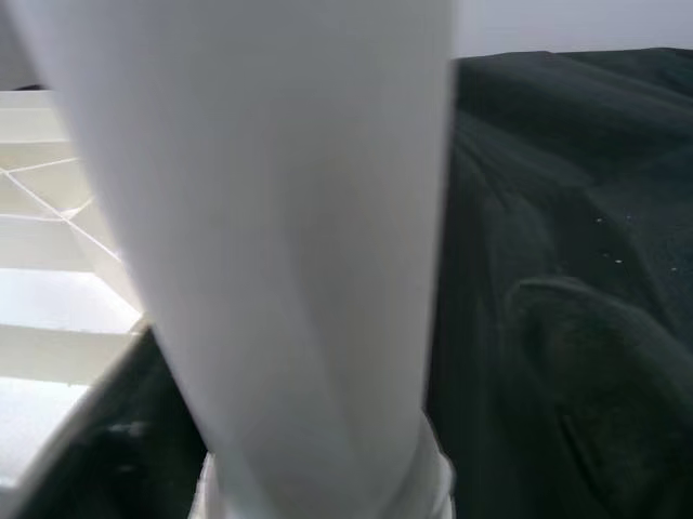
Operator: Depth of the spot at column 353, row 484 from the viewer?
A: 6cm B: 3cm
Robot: A
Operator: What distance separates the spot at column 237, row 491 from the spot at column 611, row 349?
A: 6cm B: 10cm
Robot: A
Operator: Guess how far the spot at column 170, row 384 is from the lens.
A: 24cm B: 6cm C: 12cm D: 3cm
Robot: B
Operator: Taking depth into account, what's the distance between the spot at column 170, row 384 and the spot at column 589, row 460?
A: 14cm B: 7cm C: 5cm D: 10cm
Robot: B
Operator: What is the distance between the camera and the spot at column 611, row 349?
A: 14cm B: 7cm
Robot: B
